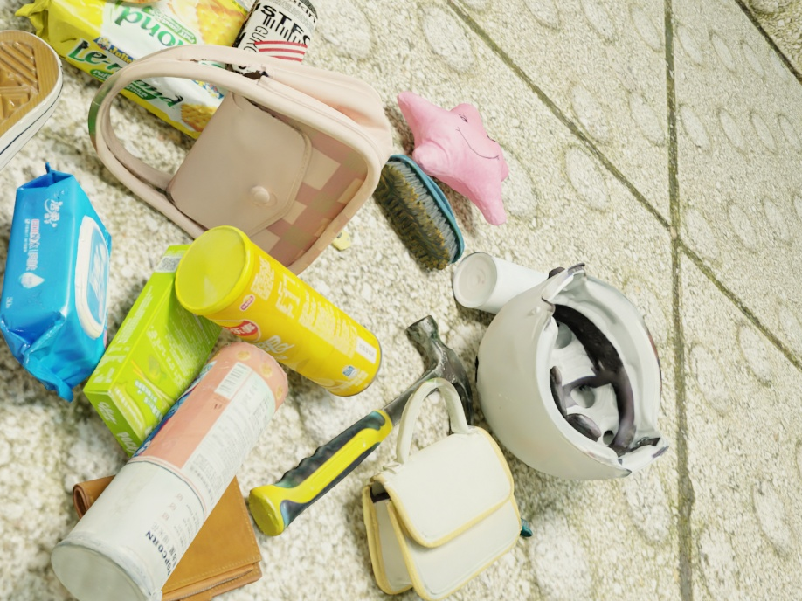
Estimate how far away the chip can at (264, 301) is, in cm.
67.2
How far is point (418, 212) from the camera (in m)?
0.90
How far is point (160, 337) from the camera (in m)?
0.61
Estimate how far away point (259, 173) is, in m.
0.63
